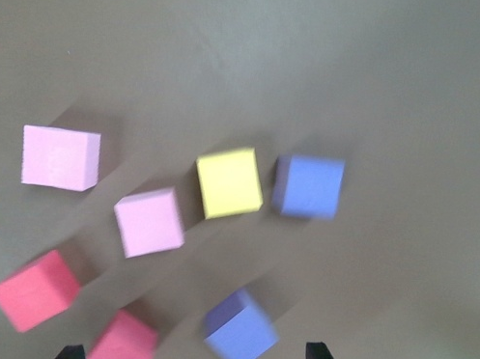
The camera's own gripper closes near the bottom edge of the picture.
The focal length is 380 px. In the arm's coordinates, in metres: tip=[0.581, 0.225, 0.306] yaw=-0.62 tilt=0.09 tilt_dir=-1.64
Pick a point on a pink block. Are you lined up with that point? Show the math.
Pink block: at (42, 288)
Spot straight below the gripper: (196, 214)
Gap right in the picture ≈ -0.170 m
Gap up in the picture ≈ -0.066 m
Picture right, in the arm's axes = (cos(yaw), sin(yaw)) = (cos(-0.62), sin(-0.62)) = (0.814, -0.581)
Picture up, in the arm's axes = (-sin(yaw), cos(yaw)) = (0.581, 0.814)
Move = gap right * picture right + gap up * picture up = -0.170 * (0.814, -0.581) + (-0.066) * (0.581, 0.814) = (-0.177, 0.045) m
New position = tip + move = (0.581, 0.225) + (-0.177, 0.045) = (0.404, 0.270) m
Length of the move = sqrt((-0.177)^2 + 0.045^2) = 0.183 m
Lined up (within 0.02 m)? 0.183 >= 0.02, so no
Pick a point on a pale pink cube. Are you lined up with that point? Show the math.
Pale pink cube: at (148, 215)
Spot straight below the gripper: (196, 214)
Gap right in the picture ≈ -0.053 m
Gap up in the picture ≈ 0.012 m
Picture right, in the arm's axes = (cos(yaw), sin(yaw)) = (cos(-0.62), sin(-0.62)) = (0.814, -0.581)
Picture up, in the arm's axes = (-sin(yaw), cos(yaw)) = (0.581, 0.814)
Move = gap right * picture right + gap up * picture up = -0.053 * (0.814, -0.581) + 0.012 * (0.581, 0.814) = (-0.036, 0.041) m
New position = tip + move = (0.581, 0.225) + (-0.036, 0.041) = (0.545, 0.266) m
Length of the move = sqrt((-0.036)^2 + 0.041^2) = 0.055 m
Lined up (within 0.02 m)? 0.055 >= 0.02, so no
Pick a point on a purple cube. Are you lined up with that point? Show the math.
Purple cube: at (240, 333)
Spot straight below the gripper: (196, 214)
Gap right in the picture ≈ 0.049 m
Gap up in the picture ≈ -0.132 m
Picture right, in the arm's axes = (cos(yaw), sin(yaw)) = (cos(-0.62), sin(-0.62)) = (0.814, -0.581)
Picture up, in the arm's axes = (-sin(yaw), cos(yaw)) = (0.581, 0.814)
Move = gap right * picture right + gap up * picture up = 0.049 * (0.814, -0.581) + (-0.132) * (0.581, 0.814) = (-0.037, -0.136) m
New position = tip + move = (0.581, 0.225) + (-0.037, -0.136) = (0.544, 0.089) m
Length of the move = sqrt((-0.037)^2 + (-0.136)^2) = 0.141 m
Lined up (within 0.02 m)? 0.141 >= 0.02, so no
